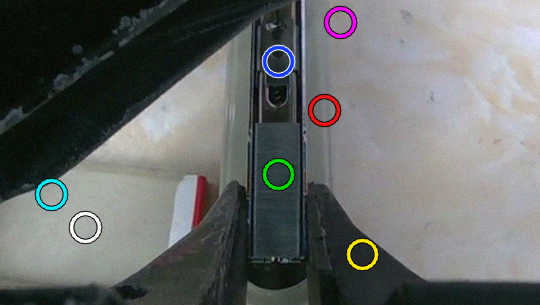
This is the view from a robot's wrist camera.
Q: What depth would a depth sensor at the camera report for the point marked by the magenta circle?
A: 17.7 cm.
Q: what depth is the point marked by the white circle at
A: 16.8 cm.
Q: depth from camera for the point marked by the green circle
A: 12.9 cm.
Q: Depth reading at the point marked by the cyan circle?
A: 17.2 cm.
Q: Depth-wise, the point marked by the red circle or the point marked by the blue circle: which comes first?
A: The point marked by the blue circle.
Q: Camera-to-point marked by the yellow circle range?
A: 9.0 cm.
